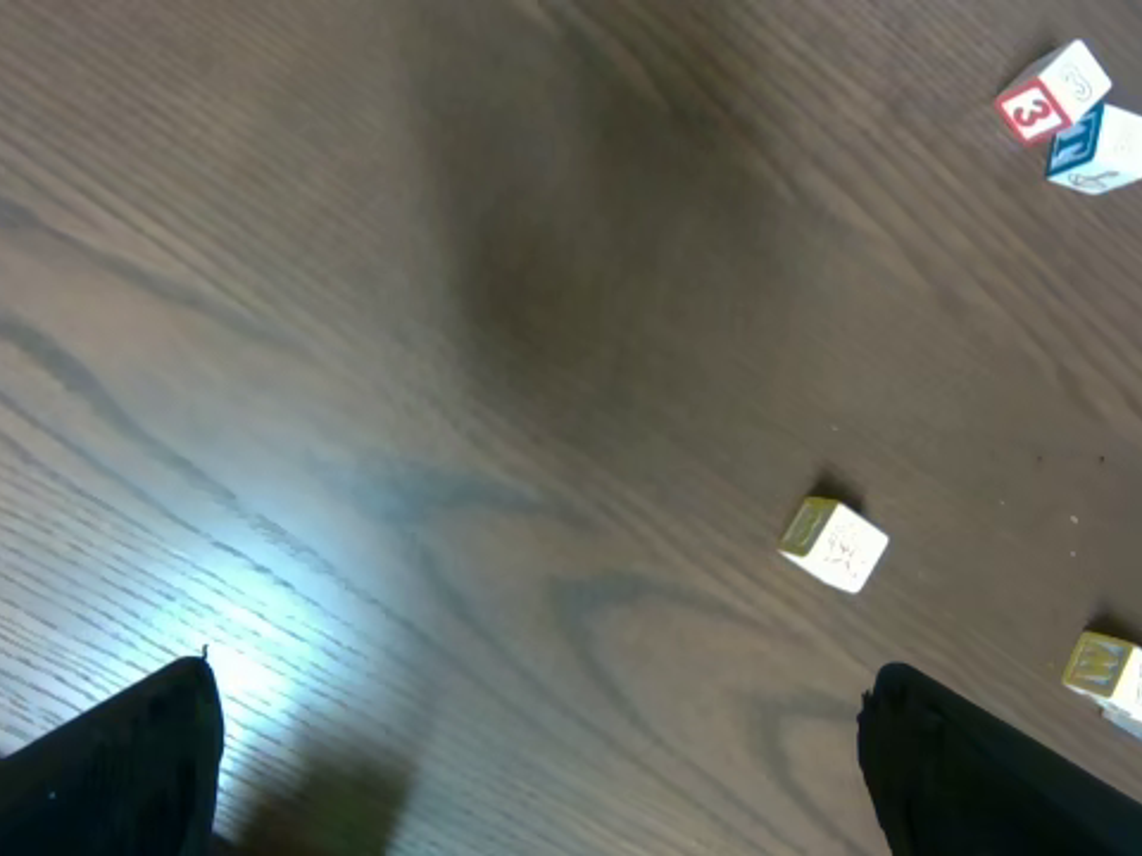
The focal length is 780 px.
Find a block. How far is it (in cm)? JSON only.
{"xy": [1052, 93], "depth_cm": 36.1}
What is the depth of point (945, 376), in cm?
38.3
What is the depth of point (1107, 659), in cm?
37.9
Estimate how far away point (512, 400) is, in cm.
34.3
